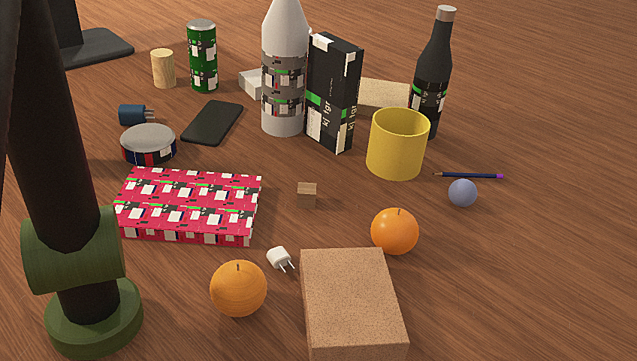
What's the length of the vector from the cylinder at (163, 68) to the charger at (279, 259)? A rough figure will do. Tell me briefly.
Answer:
About 531 mm apart.
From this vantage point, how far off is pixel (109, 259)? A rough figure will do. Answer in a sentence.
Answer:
It's roughly 478 mm from the lens.
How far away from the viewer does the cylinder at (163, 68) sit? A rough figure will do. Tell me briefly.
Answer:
Around 991 mm.
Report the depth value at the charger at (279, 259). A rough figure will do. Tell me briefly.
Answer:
Somewhere near 646 mm.
